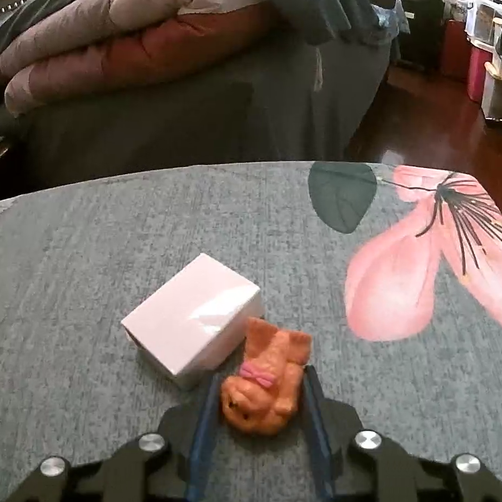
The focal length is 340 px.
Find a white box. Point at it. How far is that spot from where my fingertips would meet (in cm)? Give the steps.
Where the fingertips would meet: at (264, 385), depth ≈ 12.9 cm
White box: at (195, 327), depth ≈ 12.5 cm
Forward = object depth − fingertip depth = 12.5 − 12.9 = -0.4 cm
Right of the fingertips ≈ -2.6 cm
Down from the fingertips ≈ -2.4 cm
Total distance = √(forward² + right² + down²) = √((-0.4)² + (-2.6)² + (-2.4)²) = 3.6 cm
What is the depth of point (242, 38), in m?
0.31
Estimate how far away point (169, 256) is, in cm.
17.4
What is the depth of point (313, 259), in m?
0.17
